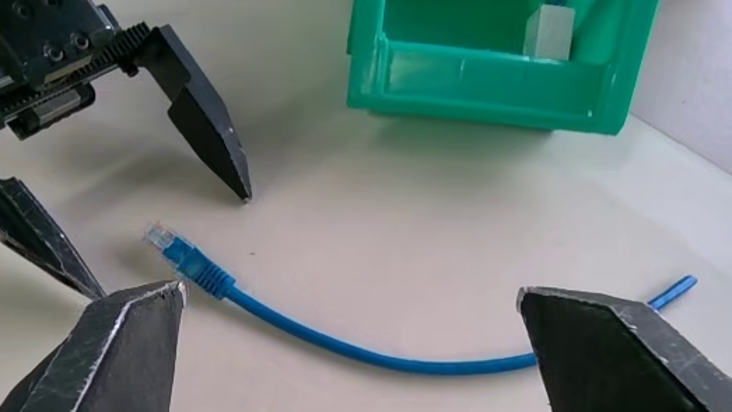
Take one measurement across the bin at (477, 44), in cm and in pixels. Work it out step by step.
Actual span ≈ 11.5 cm
Endpoints: (347, 44), (647, 44)
Apparent span = 647 - 347 = 300 px
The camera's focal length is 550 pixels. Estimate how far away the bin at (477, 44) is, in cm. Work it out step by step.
Depth = focal length * actual span / apparent span = 550 * 11.5 / 300 = 21.1 cm
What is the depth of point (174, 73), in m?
0.22
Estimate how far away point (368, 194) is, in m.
0.25
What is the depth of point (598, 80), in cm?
21.9
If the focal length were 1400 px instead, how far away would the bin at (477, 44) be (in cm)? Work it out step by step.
Depth = focal length * actual span / apparent span = 1400 * 11.5 / 300 = 53.7 cm
